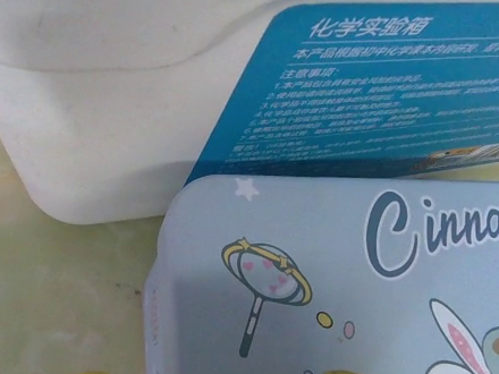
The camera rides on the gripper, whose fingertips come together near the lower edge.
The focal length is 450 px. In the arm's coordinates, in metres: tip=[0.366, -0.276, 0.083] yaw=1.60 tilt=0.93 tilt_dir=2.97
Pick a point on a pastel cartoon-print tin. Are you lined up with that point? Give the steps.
Pastel cartoon-print tin: pixel (357, 330)
Where the gripper would land if lowered vertically: (214, 366)
Gap right in the image ≈ 0.032 m
Gap up in the image ≈ 0.008 m
Image right, in the arm's axes = (cos(yaw), sin(yaw)) = (cos(1.60), sin(1.60)) = (-0.029, 1.000)
Image up, in the arm's axes = (-sin(yaw), cos(yaw)) = (-1.000, -0.029)
Move = gap right · image right + gap up · image up = 0.032 · (-0.029, 1.000) + 0.008 · (-1.000, -0.029) = (-0.009, 0.032) m
Target = tip + move = (0.366, -0.276) + (-0.009, 0.032) = (0.357, -0.244) m
Length of the move = √((-0.009)² + 0.032²) = 0.033 m
Lined up (within 0.02 m)? 0.033 ≥ 0.02, so no
